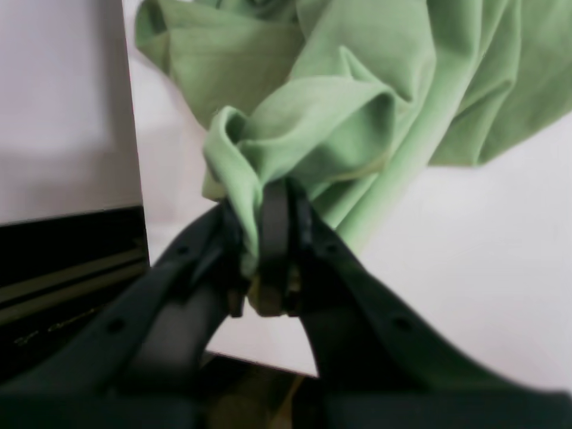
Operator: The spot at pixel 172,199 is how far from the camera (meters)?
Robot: Around 0.359m.
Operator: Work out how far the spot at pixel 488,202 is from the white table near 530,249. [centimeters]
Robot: About 3.8cm.
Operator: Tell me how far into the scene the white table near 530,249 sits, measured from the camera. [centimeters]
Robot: Maybe 21.6cm.
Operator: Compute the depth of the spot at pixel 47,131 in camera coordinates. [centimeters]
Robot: Approximately 45.0cm.
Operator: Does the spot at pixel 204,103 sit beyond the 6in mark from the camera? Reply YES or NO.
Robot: YES
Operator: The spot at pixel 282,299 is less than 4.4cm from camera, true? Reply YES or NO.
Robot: NO
